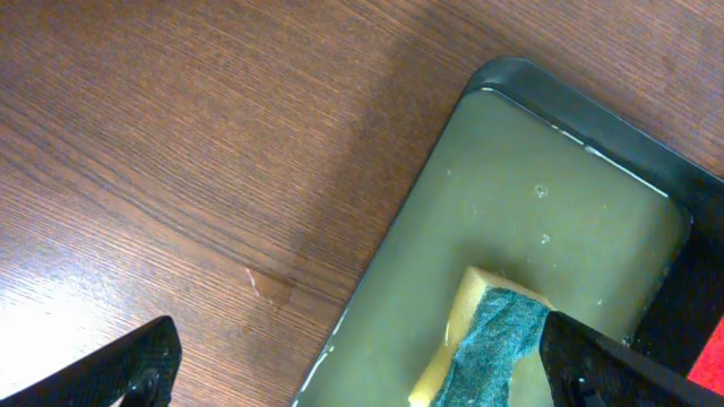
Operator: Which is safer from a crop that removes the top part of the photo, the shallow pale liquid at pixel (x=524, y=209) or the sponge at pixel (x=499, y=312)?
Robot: the sponge
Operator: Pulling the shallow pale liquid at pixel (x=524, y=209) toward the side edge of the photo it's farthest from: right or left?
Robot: left
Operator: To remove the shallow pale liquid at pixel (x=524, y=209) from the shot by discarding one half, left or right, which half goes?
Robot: right
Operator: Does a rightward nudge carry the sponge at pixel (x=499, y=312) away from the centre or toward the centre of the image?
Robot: away from the centre
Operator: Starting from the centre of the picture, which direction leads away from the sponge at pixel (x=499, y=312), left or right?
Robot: left
